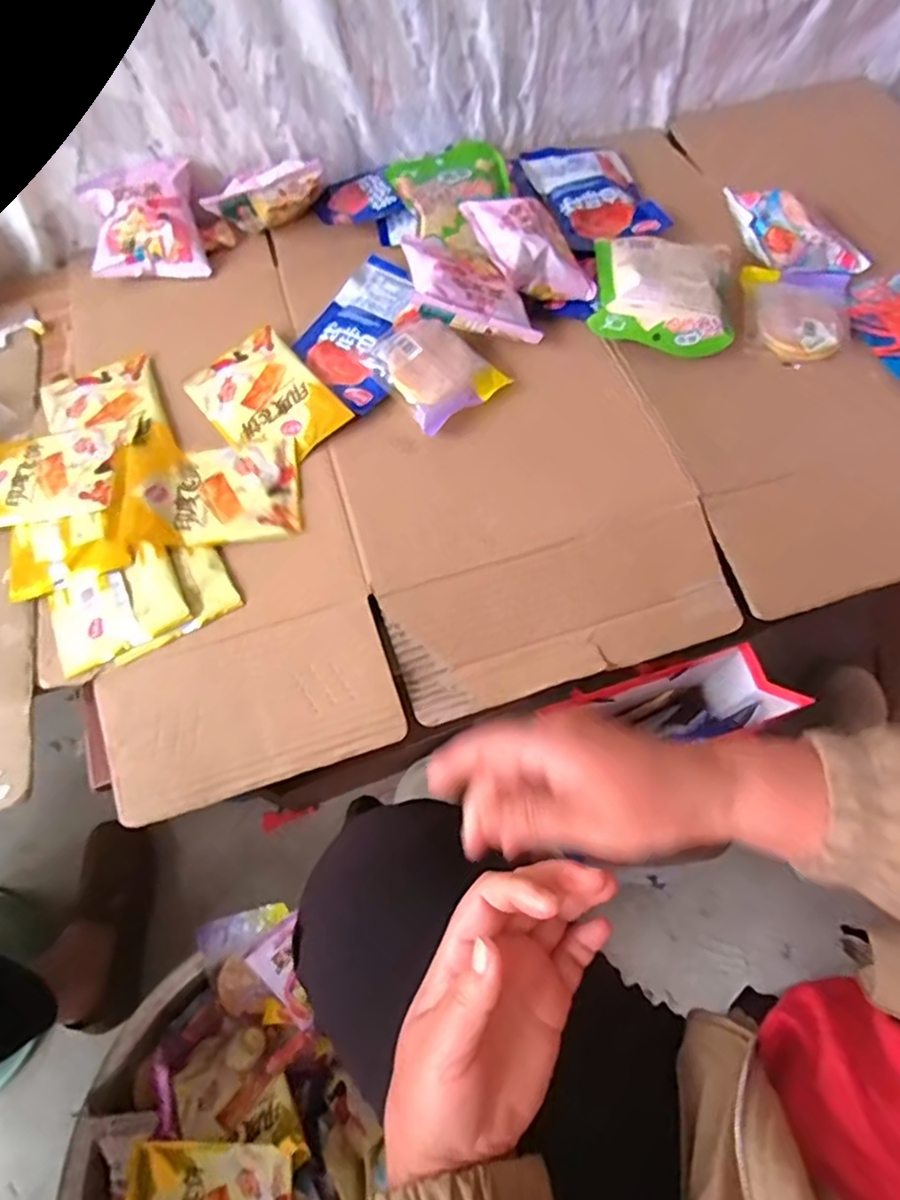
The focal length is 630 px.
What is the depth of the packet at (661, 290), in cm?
58.9
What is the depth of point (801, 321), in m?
0.591
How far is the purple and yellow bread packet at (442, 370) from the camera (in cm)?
56.8
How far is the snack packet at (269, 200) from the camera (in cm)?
64.5
